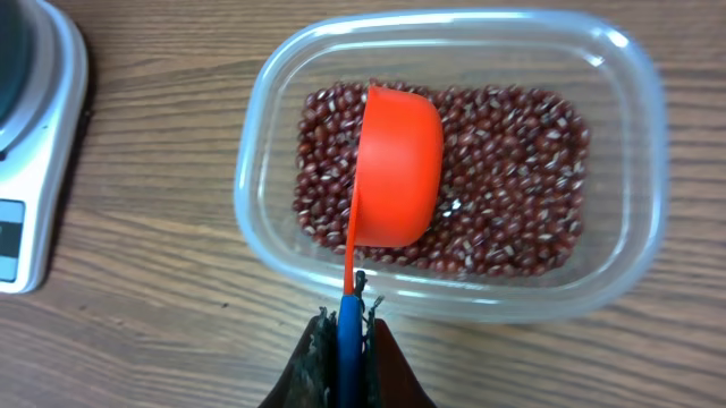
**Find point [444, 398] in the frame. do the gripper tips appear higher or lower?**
higher

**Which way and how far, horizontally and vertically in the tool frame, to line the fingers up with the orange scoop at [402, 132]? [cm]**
right by 1.4 cm / up by 4.1 cm

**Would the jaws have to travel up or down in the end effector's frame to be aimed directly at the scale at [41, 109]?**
up

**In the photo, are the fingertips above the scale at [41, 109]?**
no

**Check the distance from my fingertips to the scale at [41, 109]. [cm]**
approx. 29.2 cm

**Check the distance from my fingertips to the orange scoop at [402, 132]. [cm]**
approx. 6.7 cm

